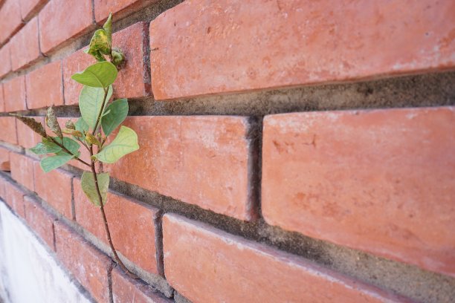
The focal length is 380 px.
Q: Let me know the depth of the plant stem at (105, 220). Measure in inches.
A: 16.0 in
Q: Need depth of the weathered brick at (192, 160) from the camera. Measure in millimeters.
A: 324 mm
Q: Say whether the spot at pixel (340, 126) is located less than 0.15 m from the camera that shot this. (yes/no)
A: no
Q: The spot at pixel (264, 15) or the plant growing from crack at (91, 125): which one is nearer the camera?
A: the spot at pixel (264, 15)
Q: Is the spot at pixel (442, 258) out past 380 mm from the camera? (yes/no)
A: no
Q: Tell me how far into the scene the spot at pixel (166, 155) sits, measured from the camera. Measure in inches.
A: 13.7 in
